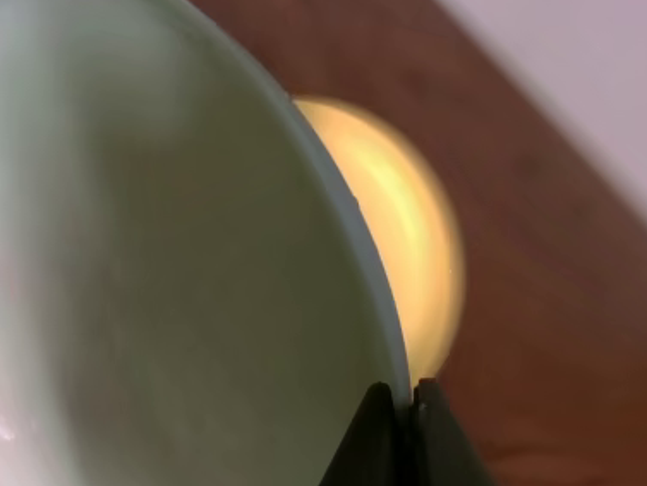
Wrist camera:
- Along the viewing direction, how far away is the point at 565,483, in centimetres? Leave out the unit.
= 43.3
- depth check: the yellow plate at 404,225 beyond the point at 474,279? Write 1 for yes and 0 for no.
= 0
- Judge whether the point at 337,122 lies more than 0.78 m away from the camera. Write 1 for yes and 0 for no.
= 0
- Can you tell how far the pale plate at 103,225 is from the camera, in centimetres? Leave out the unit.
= 12.0
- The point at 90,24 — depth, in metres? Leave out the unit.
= 0.108
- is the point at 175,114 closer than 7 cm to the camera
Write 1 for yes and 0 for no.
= 0
